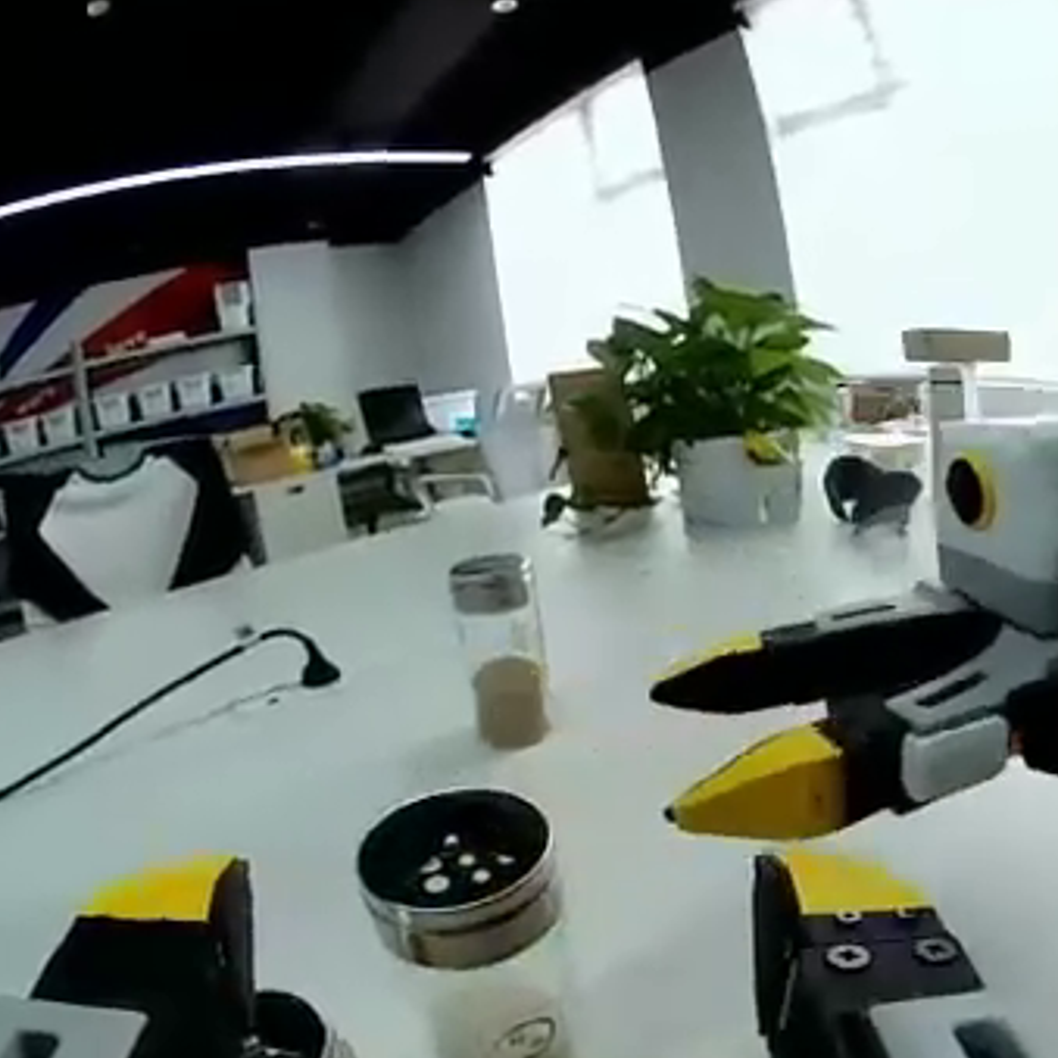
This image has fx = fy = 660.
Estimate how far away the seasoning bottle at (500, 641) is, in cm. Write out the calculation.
Physical size ≈ 12.7 cm
Edge pixels: (488, 558), (516, 746)
Size in pixels = √((516 − 488)² + (746 − 558)²) = 190 px
Distance = focal length × physical size ÷ size in pixels = 660 × 12.7 ÷ 190 = 44.1 cm
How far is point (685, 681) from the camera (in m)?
0.242
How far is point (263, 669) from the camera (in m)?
0.627
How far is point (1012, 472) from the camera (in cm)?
15.1
